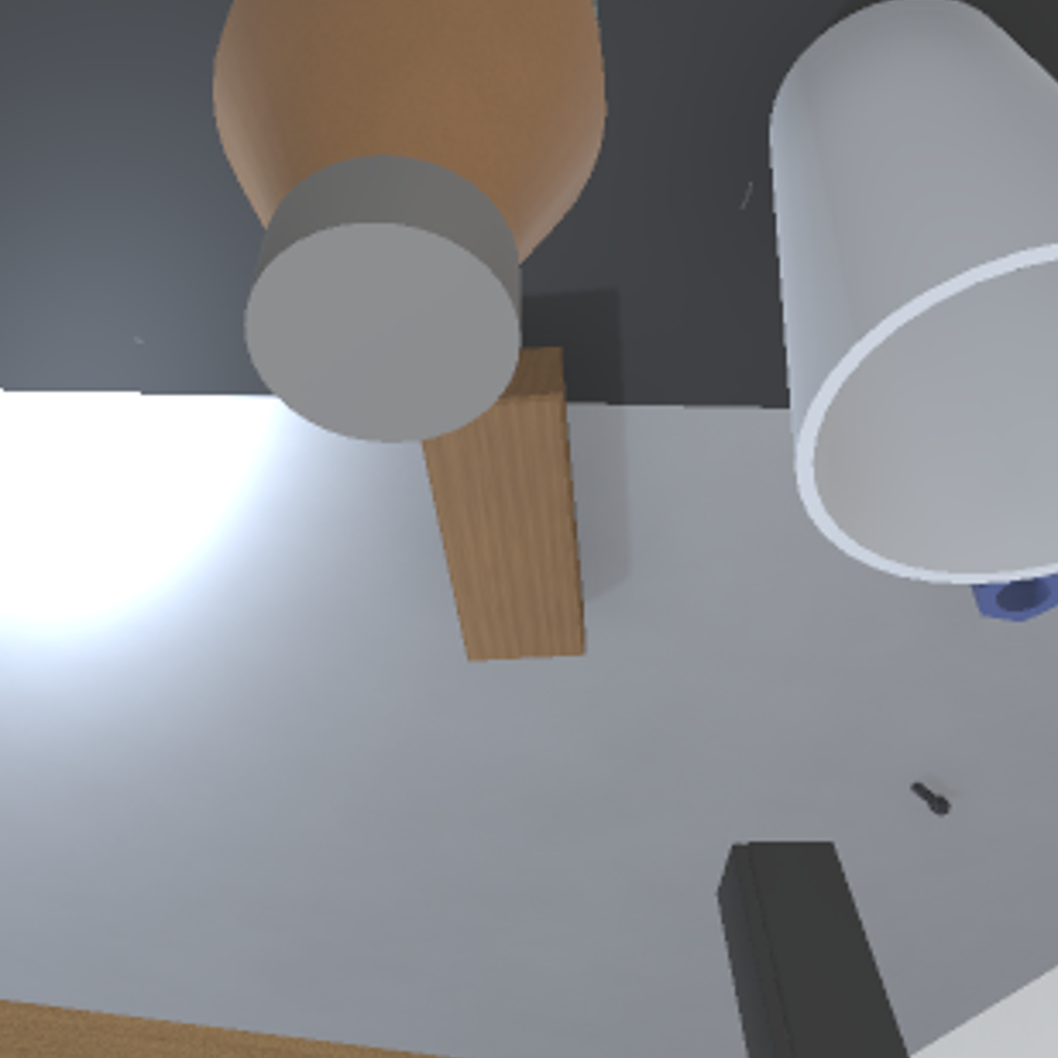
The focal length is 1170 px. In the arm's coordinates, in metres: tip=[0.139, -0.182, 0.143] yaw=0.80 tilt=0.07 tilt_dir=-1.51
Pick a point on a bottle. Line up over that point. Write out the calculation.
Bottle: pixel (407, 101)
Spot straight below the gripper: (434, 5)
Gap right in the image ≈ 0.004 m
Gap up in the image ≈ 0.049 m, after correcting for the viewing angle (in raw pixels, the point is below the landing spot)
Image right, in the arm's axes = (cos(yaw), sin(yaw)) = (cos(0.80), sin(0.80)) = (0.697, 0.717)
Image up, in the arm's axes = (-sin(yaw), cos(yaw)) = (-0.717, 0.697)
Move = gap right × image right + gap up × image up = 0.004 × (0.697, 0.717) + 0.049 × (-0.717, 0.697) = (-0.032, 0.037) m
New position = tip + move = (0.139, -0.182) + (-0.032, 0.037) = (0.107, -0.145) m
Distance to move = √((-0.032)² + 0.037²) = 0.049 m
Lined up before the move (within 0.02 m)? 0.049 ≥ 0.02, so no
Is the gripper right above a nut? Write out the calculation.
Nut: pixel (1021, 595)
Spot straight below the gripper: (434, 5)
Gap right in the image ≈ 0.194 m
Gap up in the image ≈ -0.191 m
Image right, in the arm's axes = (cos(yaw), sin(yaw)) = (cos(0.80), sin(0.80)) = (0.697, 0.717)
Image up, in the arm's axes = (-sin(yaw), cos(yaw)) = (-0.717, 0.697)
Move = gap right × image right + gap up × image up = 0.194 × (0.697, 0.717) + (-0.191) × (-0.717, 0.697) = (0.272, 0.006) m
New position = tip + move = (0.139, -0.182) + (0.272, 0.006) = (0.411, -0.176) m
Distance to move = √(0.272² + 0.006²) = 0.272 m
Lined up (within 0.02 m)? 0.272 ≥ 0.02, so no
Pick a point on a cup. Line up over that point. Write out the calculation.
Cup: pixel (1018, 365)
Spot straight below the gripper: (434, 5)
Gap right in the image ≈ 0.127 m
Gap up in the image ≈ -0.049 m
Image right, in the arm's axes = (cos(yaw), sin(yaw)) = (cos(0.80), sin(0.80)) = (0.697, 0.717)
Image up, in the arm's axes = (-sin(yaw), cos(yaw)) = (-0.717, 0.697)
Move = gap right × image right + gap up × image up = 0.127 × (0.697, 0.717) + (-0.049) × (-0.717, 0.697) = (0.124, 0.057) m
New position = tip + move = (0.139, -0.182) + (0.124, 0.057) = (0.263, -0.125) m
Distance to move = √(0.124² + 0.057²) = 0.136 m
Lined up before the move (within 0.02 m)? 0.136 ≥ 0.02, so no
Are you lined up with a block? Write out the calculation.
Block: pixel (513, 520)
Spot straight below the gripper: (434, 5)
Gap right in the image ≈ 0.023 m
Gap up in the image ≈ -0.143 m
Image right, in the arm's axes = (cos(yaw), sin(yaw)) = (cos(0.80), sin(0.80)) = (0.697, 0.717)
Image up, in the arm's axes = (-sin(yaw), cos(yaw)) = (-0.717, 0.697)
Move = gap right × image right + gap up × image up = 0.023 × (0.697, 0.717) + (-0.143) × (-0.717, 0.697) = (0.119, -0.083) m
New position = tip + move = (0.139, -0.182) + (0.119, -0.083) = (0.258, -0.265) m
Distance to move = √(0.119² + (-0.083)²) = 0.145 m
Lined up (within 0.02 m)? 0.145 ≥ 0.02, so no
